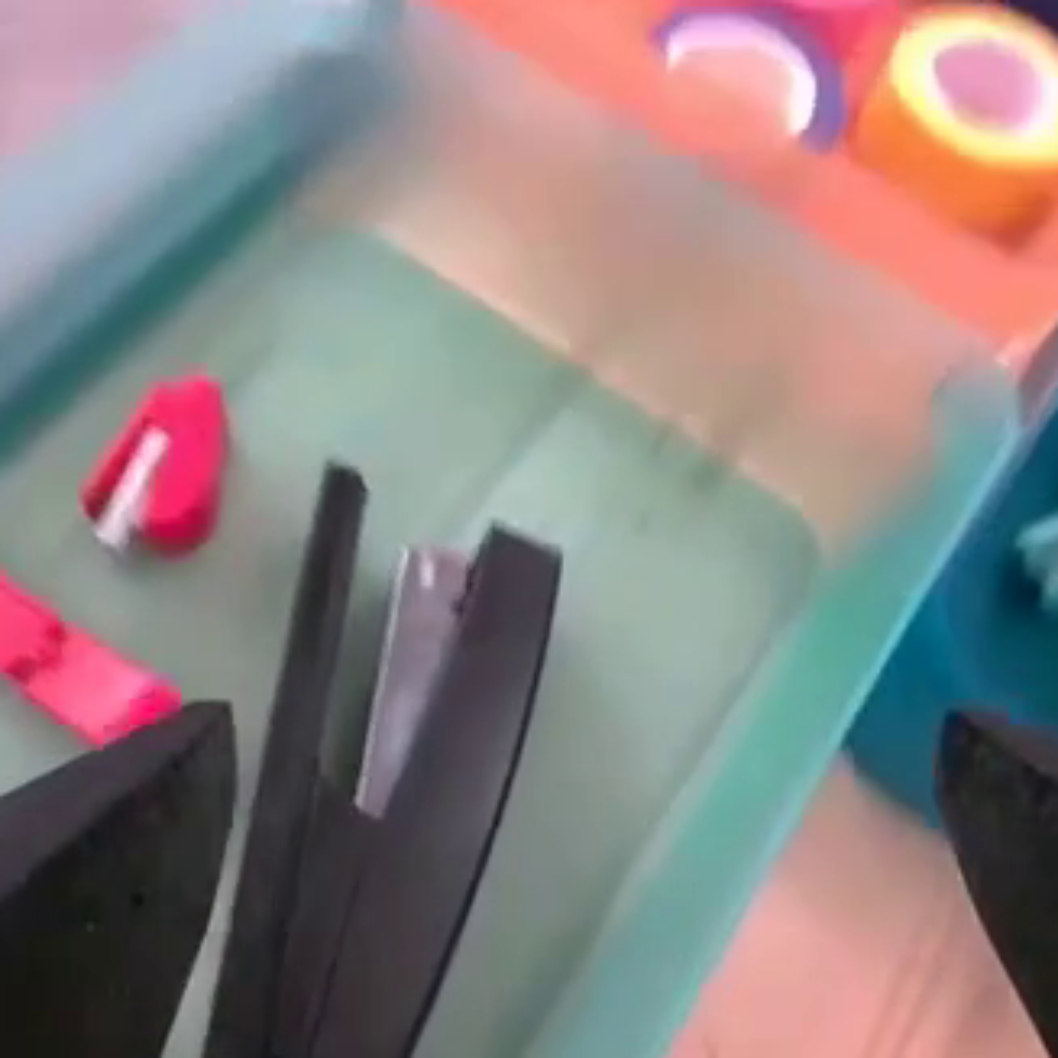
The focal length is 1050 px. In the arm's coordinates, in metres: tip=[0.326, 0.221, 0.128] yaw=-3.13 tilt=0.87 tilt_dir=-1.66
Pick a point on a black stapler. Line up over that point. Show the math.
Black stapler: pixel (367, 855)
Spot straight below the gripper: (481, 974)
Error right in the image ≈ -0.024 m
Error up in the image ≈ 0.015 m
Image right, in the arm's axes = (cos(yaw), sin(yaw)) = (cos(-3.13), sin(-3.13)) = (-1.000, -0.012)
Image up, in the arm's axes = (-sin(yaw), cos(yaw)) = (0.012, -1.000)
Move = error right × image right + error up × image up = -0.024 × (-1.000, -0.012) + 0.015 × (0.012, -1.000) = (0.024, -0.015) m
Target = tip + move = (0.326, 0.221) + (0.024, -0.015) = (0.350, 0.206) m
Distance to move = √(0.024² + (-0.015)²) = 0.028 m
Lined up to begin with (within 0.02 m)? 0.028 ≥ 0.02, so no
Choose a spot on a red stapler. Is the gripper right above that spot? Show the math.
Red stapler: pixel (98, 694)
Spot straight below the gripper: (481, 974)
Error right in the image ≈ -0.080 m
Error up in the image ≈ 0.049 m
Image right, in the arm's axes = (cos(yaw), sin(yaw)) = (cos(-3.13), sin(-3.13)) = (-1.000, -0.012)
Image up, in the arm's axes = (-sin(yaw), cos(yaw)) = (0.012, -1.000)
Move = error right × image right + error up × image up = -0.080 × (-1.000, -0.012) + 0.049 × (0.012, -1.000) = (0.081, -0.048) m
Target = tip + move = (0.326, 0.221) + (0.081, -0.048) = (0.407, 0.173) m
Distance to move = √(0.081² + (-0.048)²) = 0.094 m
Lined up (within 0.02 m)? 0.094 ≥ 0.02, so no
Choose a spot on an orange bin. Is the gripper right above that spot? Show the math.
Orange bin: pixel (1004, 286)
Spot straight below the gripper: (481, 974)
Error right in the image ≈ 0.099 m
Error up in the image ≈ 0.124 m
Image right, in the arm's axes = (cos(yaw), sin(yaw)) = (cos(-3.13), sin(-3.13)) = (-1.000, -0.012)
Image up, in the arm's axes = (-sin(yaw), cos(yaw)) = (0.012, -1.000)
Move = error right × image right + error up × image up = 0.099 × (-1.000, -0.012) + 0.124 × (0.012, -1.000) = (-0.098, -0.125) m
Target = tip + move = (0.326, 0.221) + (-0.098, -0.125) = (0.228, 0.096) m
Distance to move = √((-0.098)² + (-0.125)²) = 0.159 m
Lined up (within 0.02 m)? 0.159 ≥ 0.02, so no
